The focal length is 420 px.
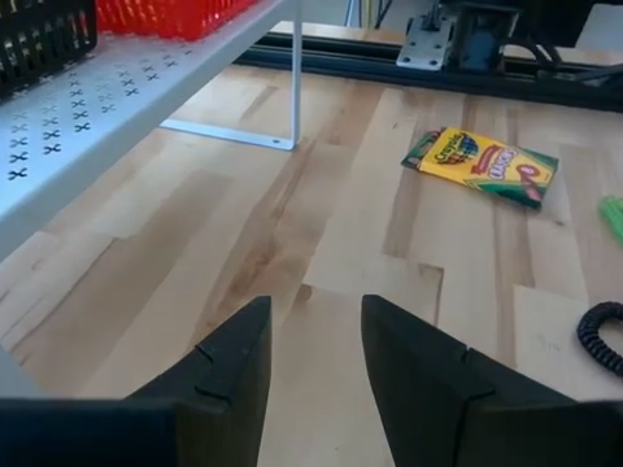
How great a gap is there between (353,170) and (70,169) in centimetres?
26.4

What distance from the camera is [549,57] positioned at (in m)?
0.50

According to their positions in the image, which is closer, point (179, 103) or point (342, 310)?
point (179, 103)

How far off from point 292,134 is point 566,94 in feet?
0.97

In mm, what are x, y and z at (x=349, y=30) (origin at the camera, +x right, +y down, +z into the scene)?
(53, -286, 597)

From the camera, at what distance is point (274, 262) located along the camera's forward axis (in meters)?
0.29

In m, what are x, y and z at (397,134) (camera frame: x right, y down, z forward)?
(0.083, -0.096, 0.416)

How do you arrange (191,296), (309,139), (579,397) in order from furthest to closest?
(309,139) > (191,296) > (579,397)

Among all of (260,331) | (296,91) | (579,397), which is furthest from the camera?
(296,91)

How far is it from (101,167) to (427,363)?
0.13 m

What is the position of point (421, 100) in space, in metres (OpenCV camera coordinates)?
(0.118, -0.145, 0.468)

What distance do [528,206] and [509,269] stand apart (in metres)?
0.07

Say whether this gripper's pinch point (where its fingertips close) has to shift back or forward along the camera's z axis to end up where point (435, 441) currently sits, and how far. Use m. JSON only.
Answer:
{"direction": "back", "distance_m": 0.040}

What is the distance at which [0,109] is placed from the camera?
0.531 ft

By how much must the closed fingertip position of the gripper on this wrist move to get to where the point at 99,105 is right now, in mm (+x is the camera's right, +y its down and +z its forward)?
(-88, -72, 55)

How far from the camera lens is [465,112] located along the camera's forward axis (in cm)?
45.0

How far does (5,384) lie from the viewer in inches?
5.09

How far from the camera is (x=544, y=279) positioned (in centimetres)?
28.5

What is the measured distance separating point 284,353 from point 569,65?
1.536 feet

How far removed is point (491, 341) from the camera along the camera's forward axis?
0.25m

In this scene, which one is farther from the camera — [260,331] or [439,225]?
[439,225]

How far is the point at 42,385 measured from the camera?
0.714 ft

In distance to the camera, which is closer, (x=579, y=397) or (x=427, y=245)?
(x=579, y=397)

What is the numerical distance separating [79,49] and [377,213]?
224 millimetres

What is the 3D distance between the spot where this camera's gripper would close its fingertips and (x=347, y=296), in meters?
0.16

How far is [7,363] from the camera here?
5.06 inches

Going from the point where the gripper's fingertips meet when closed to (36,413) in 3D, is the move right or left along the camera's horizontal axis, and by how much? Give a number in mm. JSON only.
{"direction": "left", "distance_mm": 24}
